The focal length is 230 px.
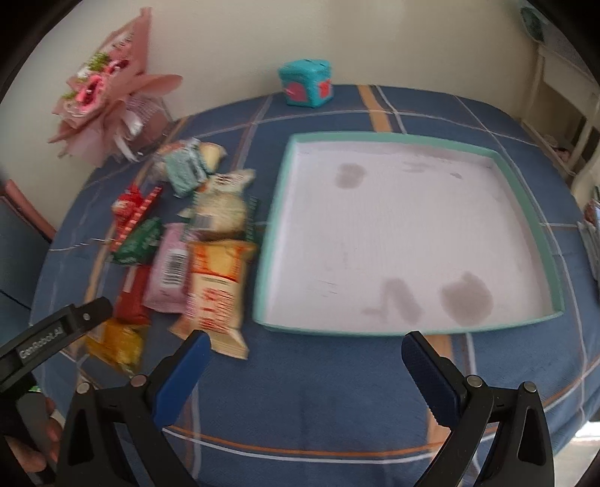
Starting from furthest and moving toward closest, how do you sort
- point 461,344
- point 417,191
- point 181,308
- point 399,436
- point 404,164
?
point 404,164 > point 417,191 > point 181,308 > point 461,344 > point 399,436

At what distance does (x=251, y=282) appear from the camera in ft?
0.68

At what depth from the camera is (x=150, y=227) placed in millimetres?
228

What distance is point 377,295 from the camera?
0.601ft

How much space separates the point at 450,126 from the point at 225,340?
450mm

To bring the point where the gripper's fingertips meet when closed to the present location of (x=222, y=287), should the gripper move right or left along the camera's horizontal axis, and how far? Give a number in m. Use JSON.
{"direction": "left", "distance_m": 0.064}

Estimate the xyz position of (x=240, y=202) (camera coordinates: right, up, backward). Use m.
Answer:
(-0.064, 0.062, -0.221)

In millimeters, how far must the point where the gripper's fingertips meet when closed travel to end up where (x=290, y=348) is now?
56

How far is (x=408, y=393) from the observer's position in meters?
0.14

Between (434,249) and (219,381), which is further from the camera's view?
(434,249)

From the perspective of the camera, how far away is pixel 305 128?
313 millimetres

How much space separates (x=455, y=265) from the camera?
182mm

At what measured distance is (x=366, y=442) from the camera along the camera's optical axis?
12.8 cm

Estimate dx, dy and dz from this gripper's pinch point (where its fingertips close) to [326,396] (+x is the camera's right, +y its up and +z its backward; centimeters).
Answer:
(1.6, -6.4, -2.3)

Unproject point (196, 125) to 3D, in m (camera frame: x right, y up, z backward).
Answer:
(-0.239, 0.307, -0.405)

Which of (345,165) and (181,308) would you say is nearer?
(181,308)

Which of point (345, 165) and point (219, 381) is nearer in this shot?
point (219, 381)

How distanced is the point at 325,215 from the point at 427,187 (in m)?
0.13

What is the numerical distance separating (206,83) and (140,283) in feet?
1.62

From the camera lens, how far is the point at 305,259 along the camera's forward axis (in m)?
0.21

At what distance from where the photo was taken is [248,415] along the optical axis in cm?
15.0

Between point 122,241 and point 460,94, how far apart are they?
73.9 centimetres

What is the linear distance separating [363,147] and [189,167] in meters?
0.23

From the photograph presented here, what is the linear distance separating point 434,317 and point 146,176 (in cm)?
49.4

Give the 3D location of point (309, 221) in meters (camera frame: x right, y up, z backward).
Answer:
(0.006, 0.041, -0.226)

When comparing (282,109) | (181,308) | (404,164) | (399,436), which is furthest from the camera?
(282,109)

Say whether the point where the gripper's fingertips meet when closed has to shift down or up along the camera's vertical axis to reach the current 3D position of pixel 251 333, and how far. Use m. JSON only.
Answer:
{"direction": "down", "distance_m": 0.023}
